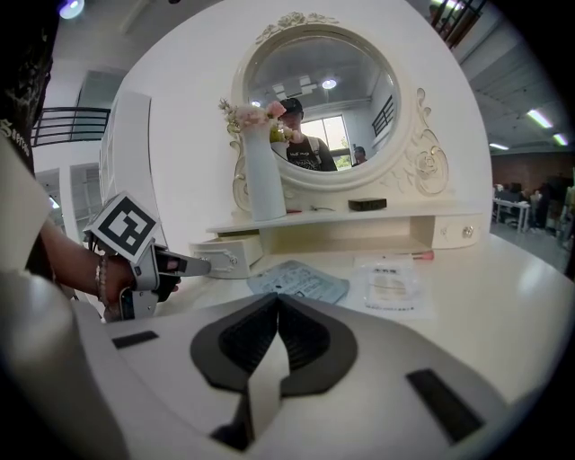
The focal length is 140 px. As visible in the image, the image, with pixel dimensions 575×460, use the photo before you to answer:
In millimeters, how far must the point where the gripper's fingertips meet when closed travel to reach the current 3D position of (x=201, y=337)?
68

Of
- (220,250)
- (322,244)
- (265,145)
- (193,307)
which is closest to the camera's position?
(193,307)

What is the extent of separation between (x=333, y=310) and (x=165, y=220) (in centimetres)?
95.8

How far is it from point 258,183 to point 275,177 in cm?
4.4

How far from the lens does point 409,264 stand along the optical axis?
0.593ft

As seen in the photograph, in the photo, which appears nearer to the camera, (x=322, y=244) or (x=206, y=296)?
(x=206, y=296)

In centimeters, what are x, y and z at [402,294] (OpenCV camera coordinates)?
(15.4, 8.4, 13.3)

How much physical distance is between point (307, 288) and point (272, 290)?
5.4cm

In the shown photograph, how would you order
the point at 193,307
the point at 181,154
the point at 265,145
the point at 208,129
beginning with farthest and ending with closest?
the point at 181,154, the point at 208,129, the point at 265,145, the point at 193,307

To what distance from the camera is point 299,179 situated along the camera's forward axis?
34.5 centimetres

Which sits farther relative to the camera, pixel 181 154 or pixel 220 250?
pixel 181 154

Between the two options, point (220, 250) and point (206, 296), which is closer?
point (206, 296)

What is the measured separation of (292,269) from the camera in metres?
0.252

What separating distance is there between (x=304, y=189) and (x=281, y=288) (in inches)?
10.31

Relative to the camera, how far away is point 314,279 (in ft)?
0.682

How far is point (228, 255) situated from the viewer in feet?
0.798

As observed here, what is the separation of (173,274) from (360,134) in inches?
159.50

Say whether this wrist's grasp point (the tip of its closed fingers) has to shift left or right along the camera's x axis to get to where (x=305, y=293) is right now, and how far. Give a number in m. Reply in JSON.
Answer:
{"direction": "right", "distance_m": 0.036}

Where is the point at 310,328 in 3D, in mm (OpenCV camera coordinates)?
(14, 56, 65)

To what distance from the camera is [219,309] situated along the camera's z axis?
0.074 m

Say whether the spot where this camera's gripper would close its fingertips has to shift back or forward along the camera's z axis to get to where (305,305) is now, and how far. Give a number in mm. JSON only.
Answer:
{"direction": "back", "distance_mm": 24}

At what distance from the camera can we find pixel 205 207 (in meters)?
0.516

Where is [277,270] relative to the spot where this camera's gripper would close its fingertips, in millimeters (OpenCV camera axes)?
(-7, 26, 146)

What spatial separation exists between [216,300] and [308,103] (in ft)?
14.745

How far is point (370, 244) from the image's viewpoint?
29.1 centimetres

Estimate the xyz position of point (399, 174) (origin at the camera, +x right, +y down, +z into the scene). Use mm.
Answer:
(295, -140, 273)

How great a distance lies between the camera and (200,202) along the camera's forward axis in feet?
1.707
